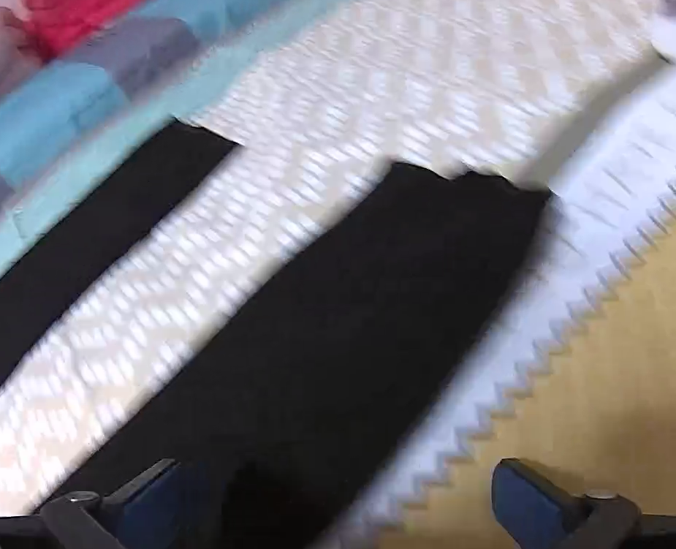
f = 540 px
[request] Can you tell me which is farther away, the spot at pixel (301, 331) or the spot at pixel (85, 125)?
[reply] The spot at pixel (85, 125)
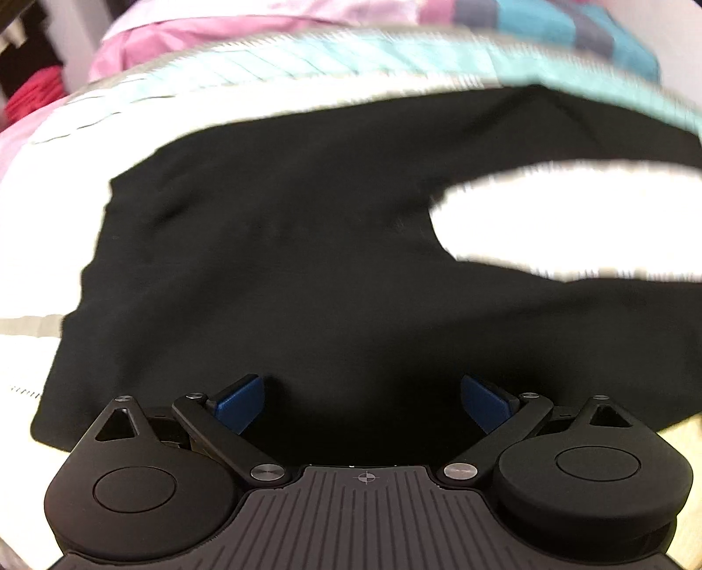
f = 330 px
[request] Can you tell me which is farther away, the spot at pixel (283, 418) or the spot at pixel (382, 221)?
[reply] The spot at pixel (382, 221)
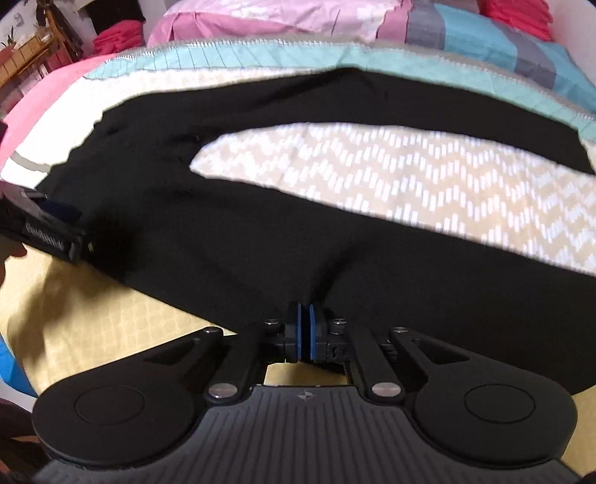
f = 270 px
[request] Can you tell me which is farther away, the spot at pixel (88, 283) or the spot at pixel (459, 435)?
[reply] The spot at pixel (88, 283)
